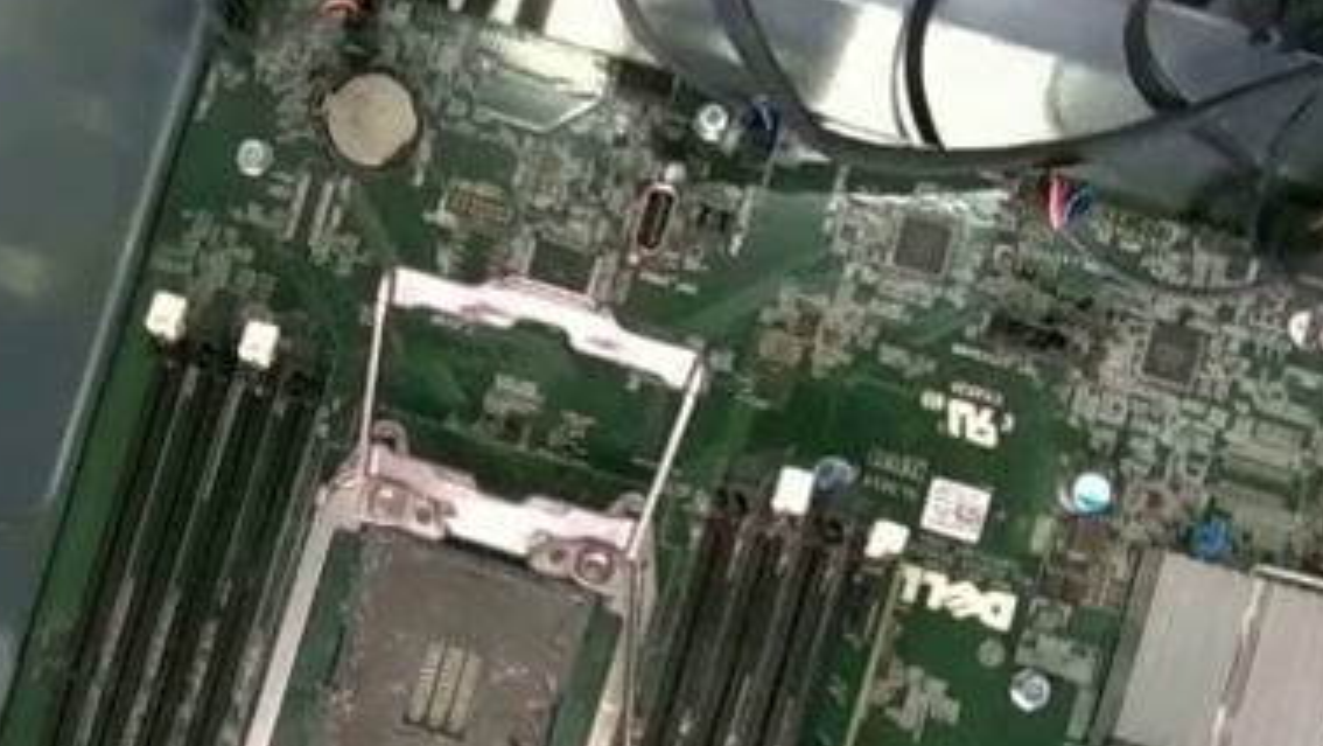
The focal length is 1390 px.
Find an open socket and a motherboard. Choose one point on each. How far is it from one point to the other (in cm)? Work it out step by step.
Open socket: pixel (442, 688), depth ~ 29.9 cm
Motherboard: pixel (1030, 478), depth ~ 30.0 cm
Offset across the image ~ 13.5 cm
Depth offset = 30.0 - 29.9 = 0.1 cm
Distance = sqrt(offset across the image**2 + depth offset**2) = sqrt(13.5**2 + 0.1**2) = 13.5 cm
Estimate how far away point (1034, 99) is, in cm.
31.6
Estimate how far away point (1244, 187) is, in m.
0.30
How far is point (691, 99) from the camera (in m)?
0.31
